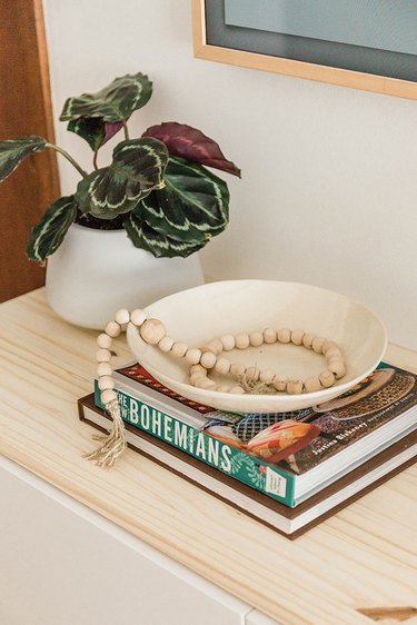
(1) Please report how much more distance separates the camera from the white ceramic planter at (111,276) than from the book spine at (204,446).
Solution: 0.25m.
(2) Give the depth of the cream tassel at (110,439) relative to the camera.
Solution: 1.64m.
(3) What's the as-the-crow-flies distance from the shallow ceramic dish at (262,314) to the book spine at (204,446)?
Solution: 0.26m.
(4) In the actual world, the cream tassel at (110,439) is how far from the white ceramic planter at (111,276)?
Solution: 0.26m.
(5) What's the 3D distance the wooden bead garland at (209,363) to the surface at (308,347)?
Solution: 0.13m.
